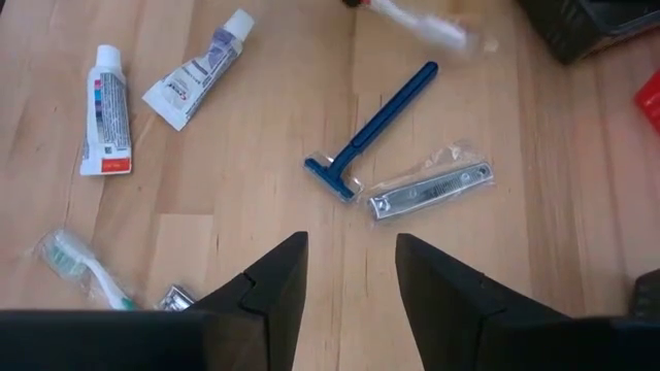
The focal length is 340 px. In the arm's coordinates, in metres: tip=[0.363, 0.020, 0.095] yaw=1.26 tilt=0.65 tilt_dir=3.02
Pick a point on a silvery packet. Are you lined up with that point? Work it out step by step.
Silvery packet: at (428, 190)
Where the gripper would land, going straight down: (369, 263)
Offset right in the picture ≈ 0.038 m
Offset up in the picture ≈ 0.043 m
Picture right, in the arm's axes = (cos(yaw), sin(yaw)) = (cos(1.26), sin(1.26)) = (0.306, 0.952)
Picture up, in the arm's axes = (-sin(yaw), cos(yaw)) = (-0.952, 0.306)
Move = offset right × picture right + offset up × picture up = 0.038 × (0.306, 0.952) + 0.043 × (-0.952, 0.306) = (-0.029, 0.049) m
New position = tip + move = (0.363, 0.020) + (-0.029, 0.049) = (0.334, 0.069) m
Distance to move = √((-0.029)² + 0.049²) = 0.057 m
Lined up (within 0.02 m)? 0.057 ≥ 0.02, so no
